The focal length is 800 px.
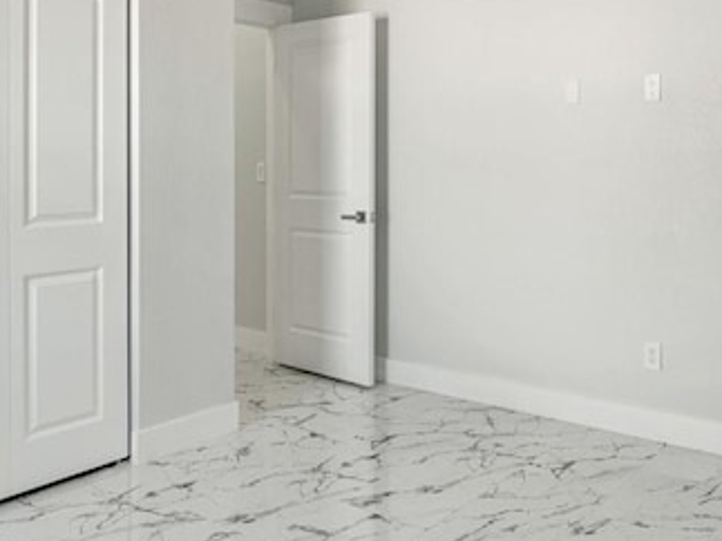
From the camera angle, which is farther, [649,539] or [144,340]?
[144,340]

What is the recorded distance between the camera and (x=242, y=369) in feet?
16.3

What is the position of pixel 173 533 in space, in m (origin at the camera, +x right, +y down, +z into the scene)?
(-0.59, 0.84, 2.81)

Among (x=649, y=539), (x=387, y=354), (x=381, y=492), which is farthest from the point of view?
(x=387, y=354)

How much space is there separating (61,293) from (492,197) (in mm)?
1940

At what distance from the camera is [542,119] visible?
3.66 meters

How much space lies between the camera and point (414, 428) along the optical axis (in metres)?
3.74

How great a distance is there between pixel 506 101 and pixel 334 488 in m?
1.93

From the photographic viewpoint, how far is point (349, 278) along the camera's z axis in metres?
4.40

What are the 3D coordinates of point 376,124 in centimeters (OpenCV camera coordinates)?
(9, -81, 438)

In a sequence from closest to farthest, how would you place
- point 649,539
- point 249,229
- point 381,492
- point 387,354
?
point 649,539 < point 381,492 < point 387,354 < point 249,229

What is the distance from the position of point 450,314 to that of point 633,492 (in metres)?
1.48

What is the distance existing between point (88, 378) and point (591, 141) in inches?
90.6

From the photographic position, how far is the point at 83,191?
10.6 ft

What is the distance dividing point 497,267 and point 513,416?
0.72 meters

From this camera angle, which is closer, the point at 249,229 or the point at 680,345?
the point at 680,345

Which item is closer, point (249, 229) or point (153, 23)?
point (153, 23)

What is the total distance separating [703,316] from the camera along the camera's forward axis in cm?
321

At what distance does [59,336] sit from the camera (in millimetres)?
3219

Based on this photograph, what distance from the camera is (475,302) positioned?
4.05m

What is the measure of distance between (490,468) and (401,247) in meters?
1.48

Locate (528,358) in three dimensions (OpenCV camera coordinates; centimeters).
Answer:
(82, 43, 386)

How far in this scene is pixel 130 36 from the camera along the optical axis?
129 inches
